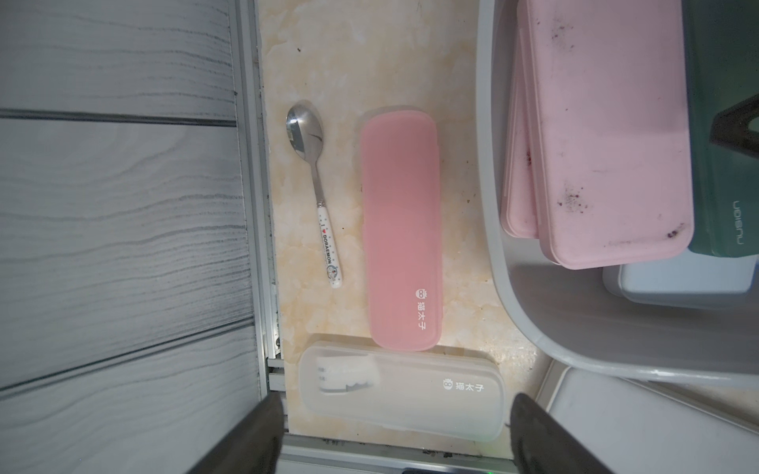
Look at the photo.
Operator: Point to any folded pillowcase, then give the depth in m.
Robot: folded pillowcase not visible
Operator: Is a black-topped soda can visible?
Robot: nope
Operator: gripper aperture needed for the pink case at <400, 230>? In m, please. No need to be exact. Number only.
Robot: 0.08
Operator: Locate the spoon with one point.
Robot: <327, 239>
